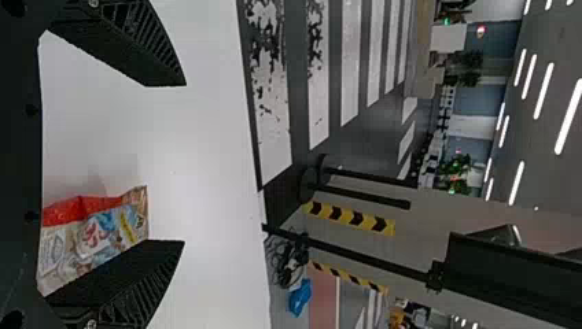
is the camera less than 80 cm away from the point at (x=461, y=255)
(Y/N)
N
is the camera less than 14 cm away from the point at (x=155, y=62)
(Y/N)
N
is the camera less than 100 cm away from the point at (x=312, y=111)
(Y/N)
N
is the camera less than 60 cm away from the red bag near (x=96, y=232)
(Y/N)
Y
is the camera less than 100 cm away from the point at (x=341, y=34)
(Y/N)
N
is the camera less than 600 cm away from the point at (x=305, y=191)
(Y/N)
Y
